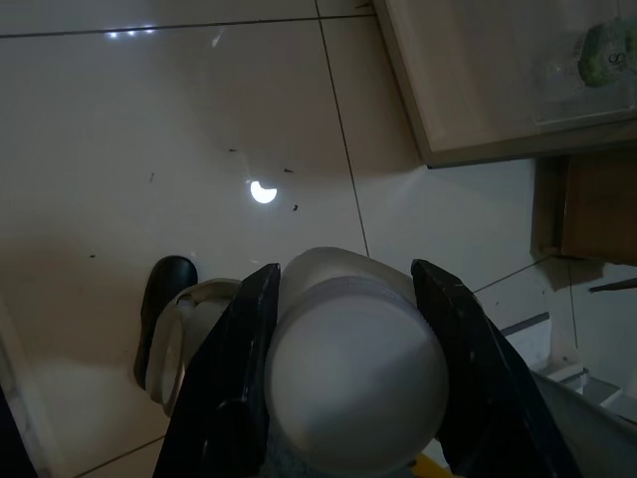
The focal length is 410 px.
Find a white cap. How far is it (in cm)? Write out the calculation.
Position in the image: (353, 369)
Endpoints: (269, 350), (448, 379)
Apparent size = √((448 - 269)² + (379 - 350)²) = 181 px
True size ≈ 3.4 cm
Depth = focal length × true size / apparent size = 410 × 3.4 / 181 = 7.7 cm
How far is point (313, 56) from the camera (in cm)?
68.4
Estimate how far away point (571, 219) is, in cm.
88.5
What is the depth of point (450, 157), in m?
0.693
